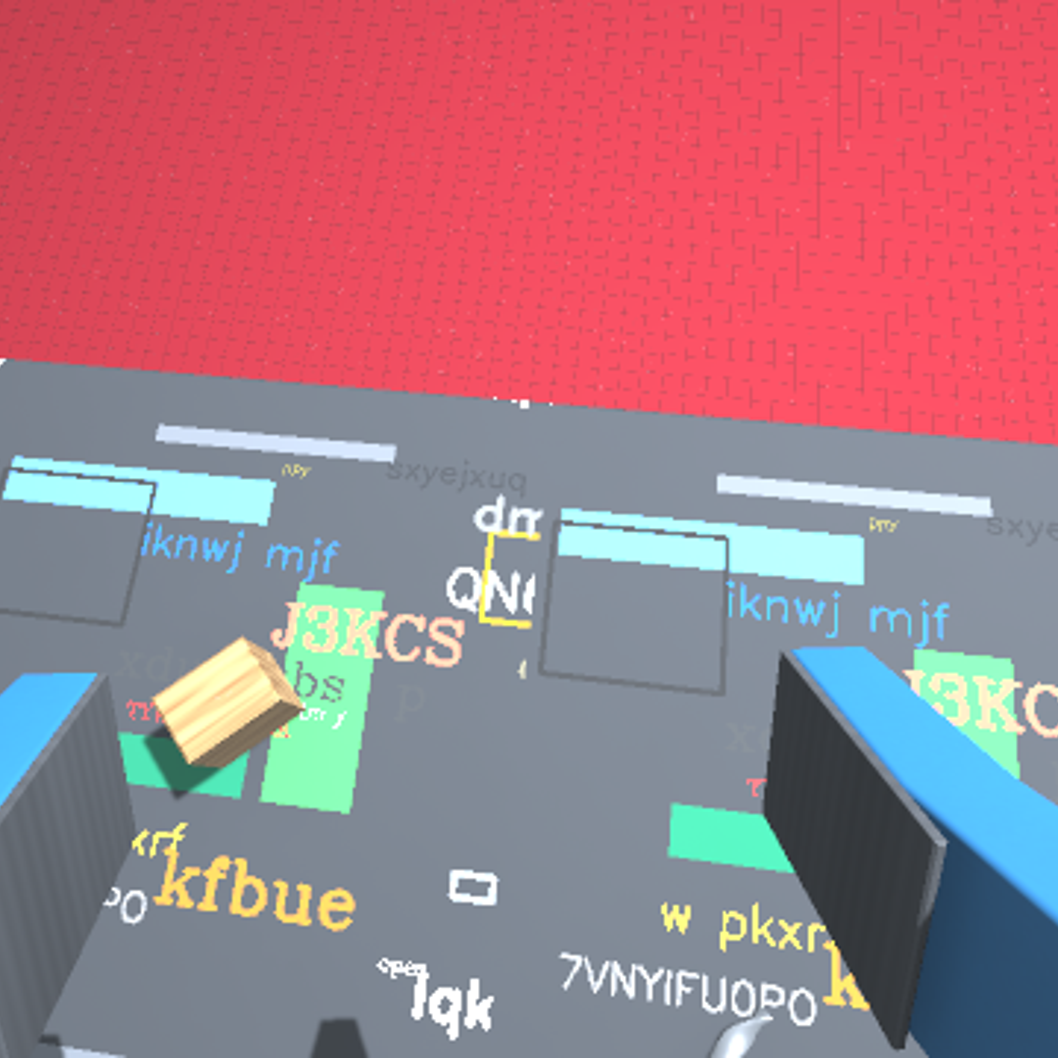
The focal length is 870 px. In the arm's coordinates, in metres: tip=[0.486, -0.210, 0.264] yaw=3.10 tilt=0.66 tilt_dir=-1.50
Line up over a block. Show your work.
Block: at (227, 703)
Where the gripper would land, going straight down: (502, 783)
Offset right in the image ≈ -0.099 m
Offset up in the image ≈ 0.031 m
Image right, in the arm's axes = (cos(yaw), sin(yaw)) = (cos(3.10), sin(3.10)) = (-0.999, 0.042)
Image up, in the arm's axes = (-sin(yaw), cos(yaw)) = (-0.042, -0.999)
Move = offset right · image right + offset up · image up = -0.099 · (-0.999, 0.042) + 0.031 · (-0.042, -0.999) = (0.098, -0.035) m
Target = tip + move = (0.486, -0.210) + (0.098, -0.035) = (0.584, -0.245) m
Length of the move = √(0.098² + (-0.035)²) = 0.104 m
Lined up before moving (within 0.02 m)? 0.104 ≥ 0.02, so no
